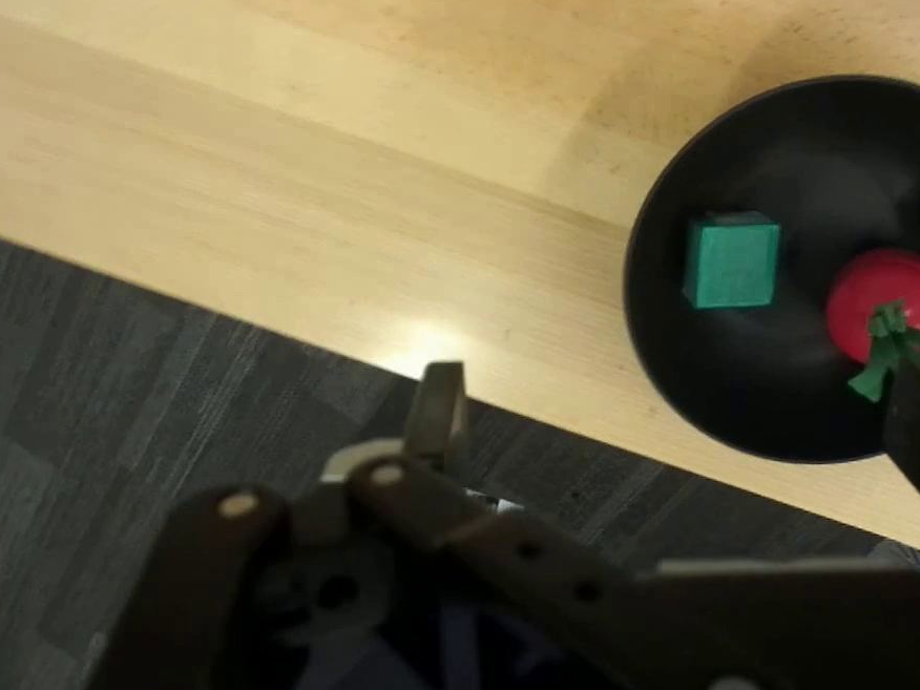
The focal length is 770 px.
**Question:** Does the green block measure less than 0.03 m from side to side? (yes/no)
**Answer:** No.

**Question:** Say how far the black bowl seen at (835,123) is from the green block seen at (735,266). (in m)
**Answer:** Around 0.077 m.

